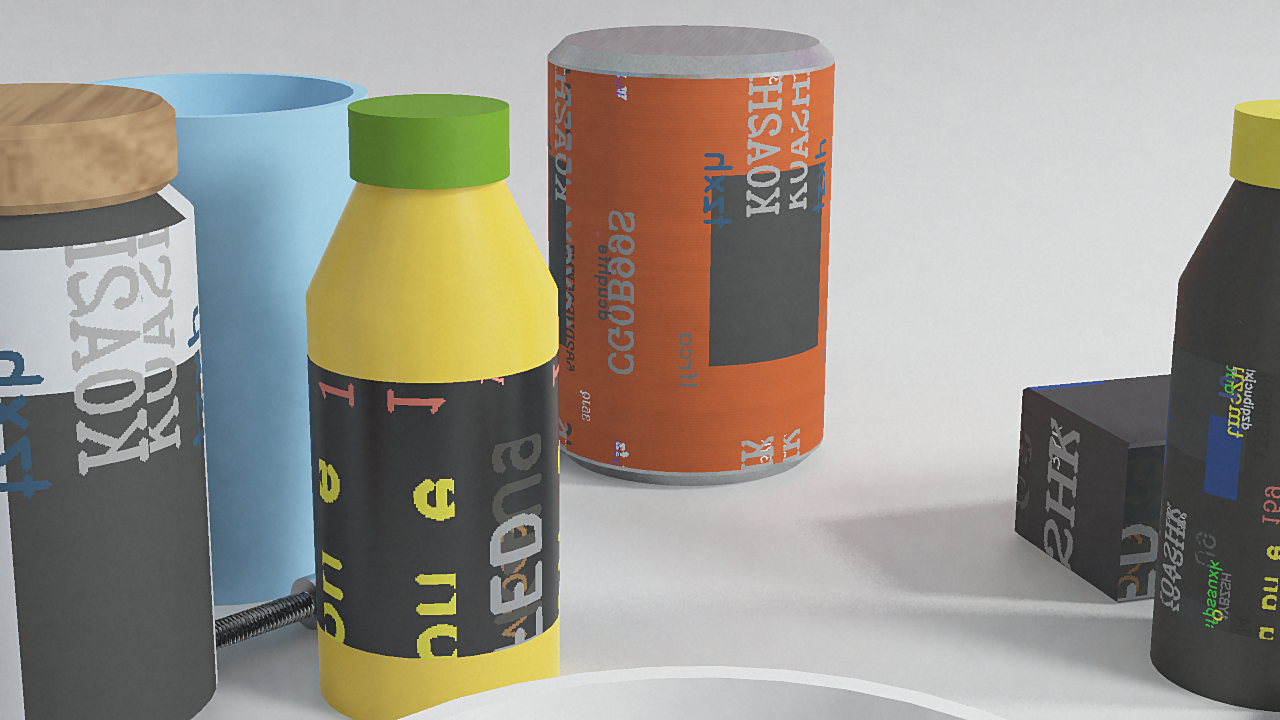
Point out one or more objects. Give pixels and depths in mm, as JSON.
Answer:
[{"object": "bottle", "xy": [433, 418], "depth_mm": 385}]

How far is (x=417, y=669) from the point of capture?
398 mm

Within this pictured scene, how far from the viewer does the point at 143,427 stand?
1.216ft

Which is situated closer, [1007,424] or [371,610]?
[371,610]

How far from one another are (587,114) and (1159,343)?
0.247 meters

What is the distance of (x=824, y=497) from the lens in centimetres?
53.4

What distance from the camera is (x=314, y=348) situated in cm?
39.5

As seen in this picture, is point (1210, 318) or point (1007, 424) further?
point (1007, 424)

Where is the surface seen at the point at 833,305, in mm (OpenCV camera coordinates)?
(67, -19, 729)

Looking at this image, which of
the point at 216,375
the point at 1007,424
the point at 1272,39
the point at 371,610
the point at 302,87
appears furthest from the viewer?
the point at 1272,39

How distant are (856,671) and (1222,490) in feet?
0.267

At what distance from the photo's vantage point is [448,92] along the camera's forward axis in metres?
1.214

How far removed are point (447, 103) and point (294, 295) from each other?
0.229 feet

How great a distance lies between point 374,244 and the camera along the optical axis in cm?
38.5

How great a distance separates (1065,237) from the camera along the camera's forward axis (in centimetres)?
84.0

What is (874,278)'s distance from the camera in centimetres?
76.9

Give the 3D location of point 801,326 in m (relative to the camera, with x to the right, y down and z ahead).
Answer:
(0.041, -0.009, 0.540)
